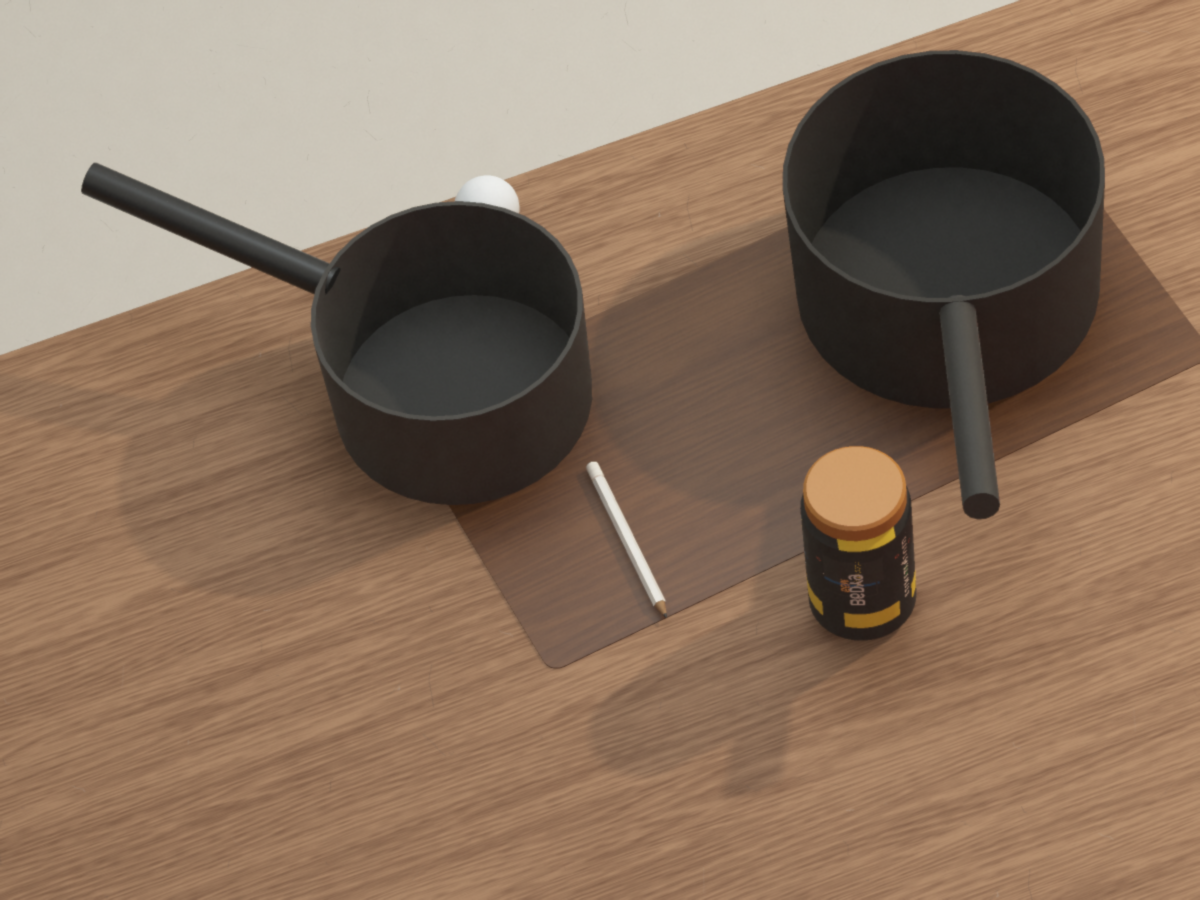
How far off is the jar at column 858, row 543 from whoever took this picture? -> 262 cm.
Find the distance between the pot at column 425, row 337 and the camera. -> 286 cm.
Find the depth of the pencil at column 627, row 537. -> 276 cm.
Compute the depth of point column 959, row 329 in camera coordinates. -> 269 cm.
what is distance of point column 811, row 640 to the camera -> 271 cm.
Which object has the greater depth, point column 1016, row 171 or point column 306, row 233? -> Point column 306, row 233.
camera to point column 1054, row 294 distance pls -> 274 cm.
What is the distance between the camera and point column 854, row 611? -> 267 cm.
